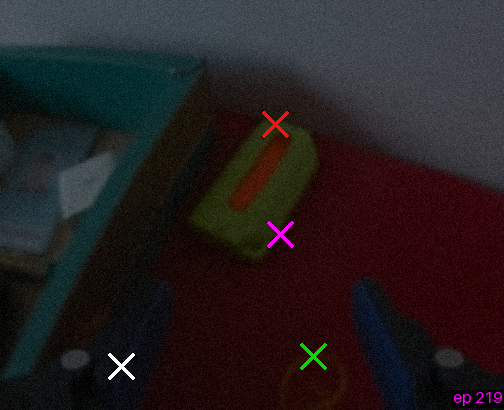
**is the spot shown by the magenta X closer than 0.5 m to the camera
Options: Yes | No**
Yes

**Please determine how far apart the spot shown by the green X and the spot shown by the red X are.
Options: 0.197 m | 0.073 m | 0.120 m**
0.120 m

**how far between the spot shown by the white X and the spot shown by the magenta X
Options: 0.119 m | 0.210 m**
0.119 m

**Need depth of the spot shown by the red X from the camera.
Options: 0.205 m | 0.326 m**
0.205 m

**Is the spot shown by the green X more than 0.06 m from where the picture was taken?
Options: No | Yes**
Yes

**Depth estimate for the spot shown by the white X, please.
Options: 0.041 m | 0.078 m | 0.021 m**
0.078 m

